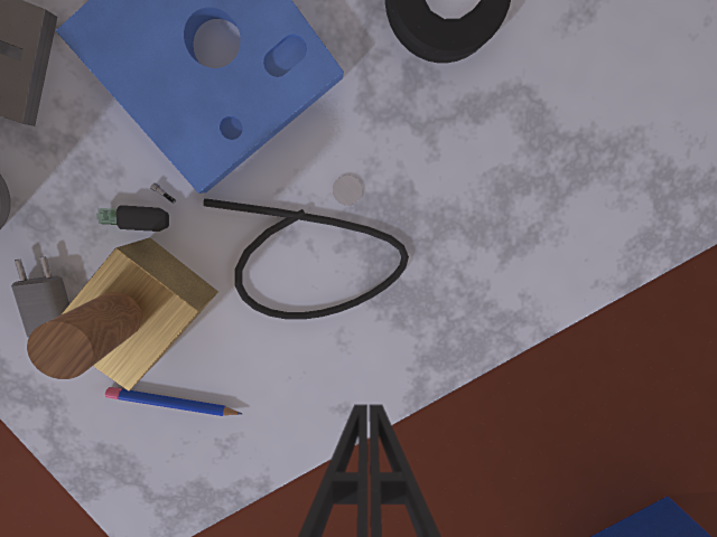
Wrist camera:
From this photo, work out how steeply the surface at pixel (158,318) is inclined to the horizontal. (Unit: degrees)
about 0 degrees
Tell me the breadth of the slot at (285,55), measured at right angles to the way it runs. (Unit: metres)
about 0.018m
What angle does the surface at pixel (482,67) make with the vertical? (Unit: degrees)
about 90 degrees
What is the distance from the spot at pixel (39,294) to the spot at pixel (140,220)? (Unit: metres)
about 0.098m
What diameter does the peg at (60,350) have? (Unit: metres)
about 0.034m
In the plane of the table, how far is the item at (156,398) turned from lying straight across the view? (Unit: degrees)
about 13 degrees
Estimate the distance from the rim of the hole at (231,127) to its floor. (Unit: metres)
about 0.006m
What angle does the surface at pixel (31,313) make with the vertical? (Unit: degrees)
about 90 degrees
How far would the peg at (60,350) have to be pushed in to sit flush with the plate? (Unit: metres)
about 0.060m
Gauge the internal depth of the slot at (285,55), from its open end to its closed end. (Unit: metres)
about 0.005m
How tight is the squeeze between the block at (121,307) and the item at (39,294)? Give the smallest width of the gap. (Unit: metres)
about 0.010m
